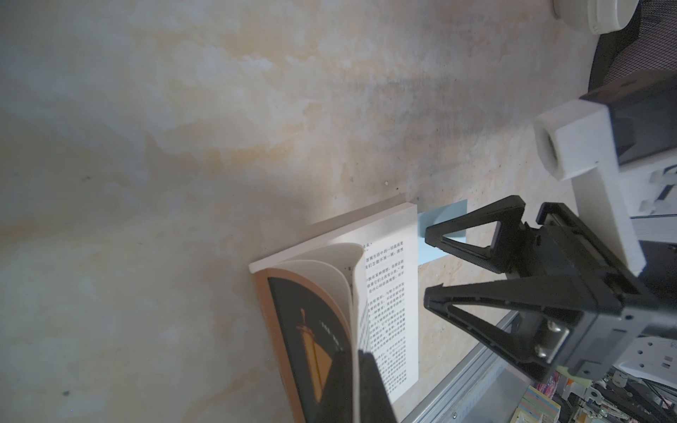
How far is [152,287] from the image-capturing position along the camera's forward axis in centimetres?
12.3

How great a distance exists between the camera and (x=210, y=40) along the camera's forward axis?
0.374 feet

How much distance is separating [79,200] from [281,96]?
10.4 cm

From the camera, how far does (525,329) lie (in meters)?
0.143

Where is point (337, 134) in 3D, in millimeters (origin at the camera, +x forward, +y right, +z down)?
(164, -4, -55)

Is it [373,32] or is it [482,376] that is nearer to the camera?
[373,32]

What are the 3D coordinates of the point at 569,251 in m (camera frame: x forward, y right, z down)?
(0.137, 0.132, 0.017)

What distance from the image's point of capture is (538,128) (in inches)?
5.11

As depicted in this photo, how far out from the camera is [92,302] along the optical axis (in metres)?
0.111

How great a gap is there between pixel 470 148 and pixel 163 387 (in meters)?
0.315

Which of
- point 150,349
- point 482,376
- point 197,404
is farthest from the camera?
point 482,376

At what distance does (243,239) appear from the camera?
0.144 metres

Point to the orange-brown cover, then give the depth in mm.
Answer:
(292, 322), 145 mm

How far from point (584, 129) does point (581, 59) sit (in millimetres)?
425

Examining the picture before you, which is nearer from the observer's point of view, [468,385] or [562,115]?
[562,115]

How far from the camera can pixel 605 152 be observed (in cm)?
10.7

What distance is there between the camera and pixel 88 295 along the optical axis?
11.0 cm

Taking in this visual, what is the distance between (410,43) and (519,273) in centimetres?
18.9
